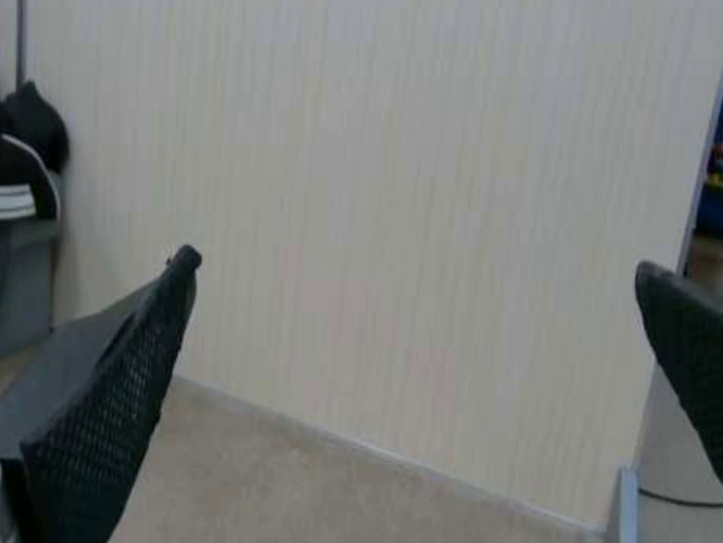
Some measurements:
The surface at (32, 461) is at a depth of seventy-one millimetres.
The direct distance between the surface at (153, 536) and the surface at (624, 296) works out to seven hundred seventy-nine millimetres.
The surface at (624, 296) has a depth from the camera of eight hundred fifty-three millimetres.
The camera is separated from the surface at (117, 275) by one thousand ninety-eight millimetres.
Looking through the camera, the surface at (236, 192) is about one thousand three millimetres away.
